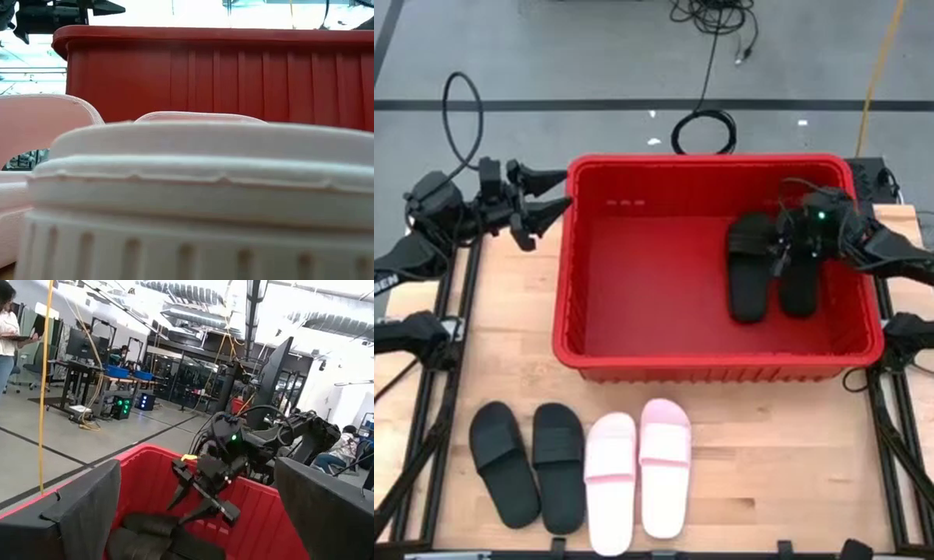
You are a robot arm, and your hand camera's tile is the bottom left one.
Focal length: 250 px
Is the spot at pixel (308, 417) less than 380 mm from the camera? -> no
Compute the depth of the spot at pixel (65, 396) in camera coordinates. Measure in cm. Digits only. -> 402.5
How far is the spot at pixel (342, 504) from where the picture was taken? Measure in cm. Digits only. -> 7.0
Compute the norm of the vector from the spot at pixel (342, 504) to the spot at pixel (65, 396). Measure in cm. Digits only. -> 446.3
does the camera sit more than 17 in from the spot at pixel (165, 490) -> yes
